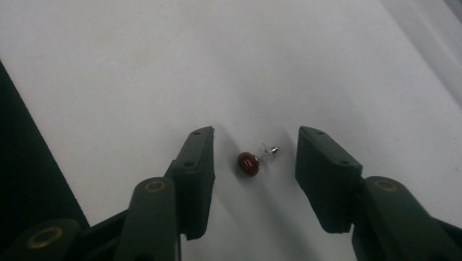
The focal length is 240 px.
gripper aperture needed for the small red bead? -> The small red bead is approximately 0.4 in in width.
